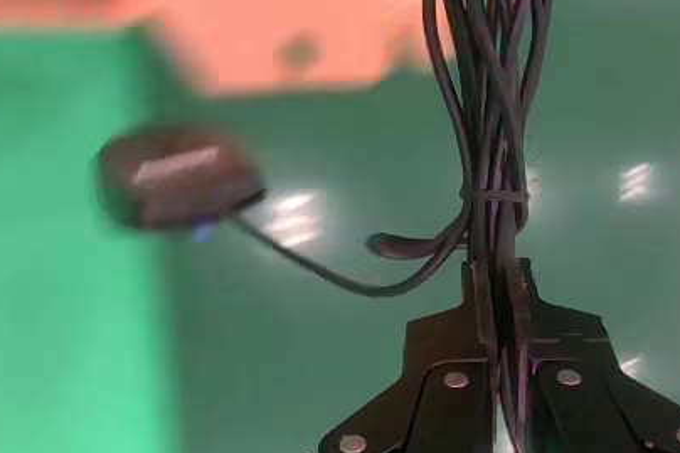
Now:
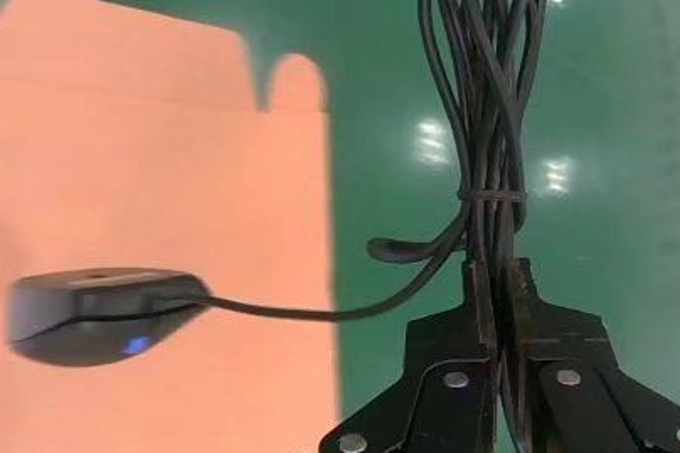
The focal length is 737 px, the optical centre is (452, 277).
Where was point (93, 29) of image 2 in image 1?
out of view
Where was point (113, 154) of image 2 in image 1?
out of view
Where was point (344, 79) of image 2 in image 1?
out of view
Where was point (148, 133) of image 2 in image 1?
out of view
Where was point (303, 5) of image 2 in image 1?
out of view
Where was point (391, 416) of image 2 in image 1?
on the gripper
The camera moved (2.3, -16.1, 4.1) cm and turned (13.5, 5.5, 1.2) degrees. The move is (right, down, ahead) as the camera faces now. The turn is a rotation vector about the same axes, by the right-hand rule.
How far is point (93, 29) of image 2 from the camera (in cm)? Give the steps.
In image 1: out of view, so can't triangulate
Depth ≈ 41.6 cm
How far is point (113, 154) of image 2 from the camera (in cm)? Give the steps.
In image 1: out of view, so can't triangulate
Depth ≈ 41.4 cm
